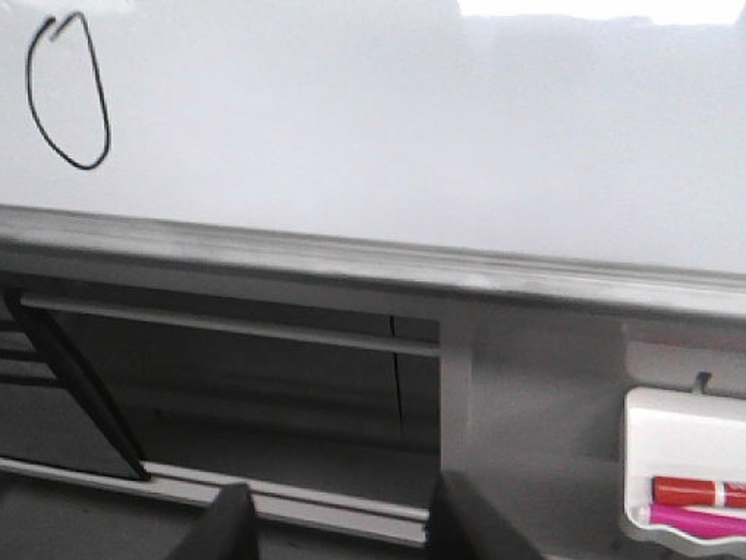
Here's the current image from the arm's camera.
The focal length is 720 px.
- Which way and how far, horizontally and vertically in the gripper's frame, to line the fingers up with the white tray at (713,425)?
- right: 9 inches, down: 5 inches
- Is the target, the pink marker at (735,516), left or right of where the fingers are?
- right
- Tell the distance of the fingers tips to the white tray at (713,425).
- 15 inches
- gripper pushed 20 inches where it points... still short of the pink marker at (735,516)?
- nope
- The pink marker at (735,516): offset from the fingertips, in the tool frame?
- right: 9 inches, down: 6 inches, forward: 9 inches
